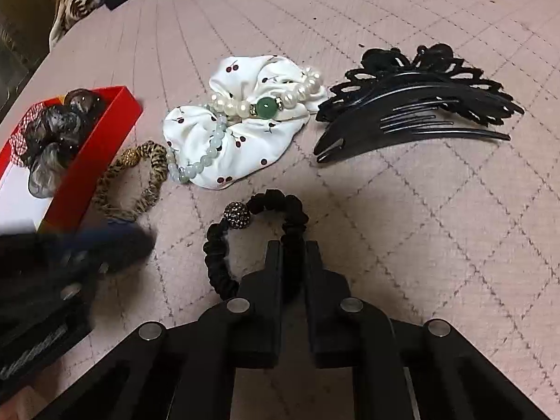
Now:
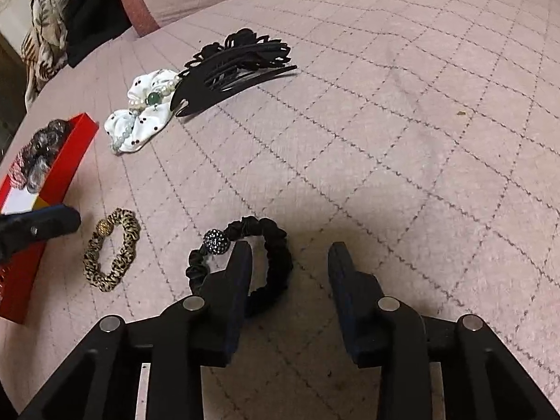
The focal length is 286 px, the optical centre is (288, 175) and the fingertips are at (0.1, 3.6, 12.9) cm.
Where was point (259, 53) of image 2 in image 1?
[476, 103]
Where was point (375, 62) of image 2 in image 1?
out of view
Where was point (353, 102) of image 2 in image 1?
out of view
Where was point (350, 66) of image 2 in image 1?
[559, 158]
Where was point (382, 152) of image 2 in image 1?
out of view
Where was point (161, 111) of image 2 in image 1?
[278, 136]
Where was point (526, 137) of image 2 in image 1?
out of view
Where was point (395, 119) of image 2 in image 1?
out of view
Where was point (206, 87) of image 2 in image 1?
[379, 127]
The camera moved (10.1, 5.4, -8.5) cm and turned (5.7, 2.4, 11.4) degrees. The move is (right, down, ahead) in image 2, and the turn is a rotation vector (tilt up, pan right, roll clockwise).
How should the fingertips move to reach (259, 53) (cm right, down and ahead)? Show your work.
Same point in image 1: (476, 103)
Lens distortion: too large to triangulate
Depth by eye ~ 20.3 cm
Right of the camera ~ -2.2 cm
Down from the camera ~ -9.3 cm
Offset = (right, down, depth) - fingertips = (-2.2, -9.3, 20.3) - (0.1, 3.6, 12.9) = (-2.3, -12.9, 7.4) cm
If I closed now, would that point be between the fingertips? no
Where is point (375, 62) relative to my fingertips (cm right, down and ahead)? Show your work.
Same point in image 1: out of view, so can't triangulate
Depth by eye ~ 19.2 cm
Right of the camera ~ 6.4 cm
Down from the camera ~ -8.3 cm
Offset = (right, down, depth) - fingertips = (6.4, -8.3, 19.2) - (0.1, 3.6, 12.9) = (6.3, -11.9, 6.3) cm
If I closed now, would that point be between the fingertips? no
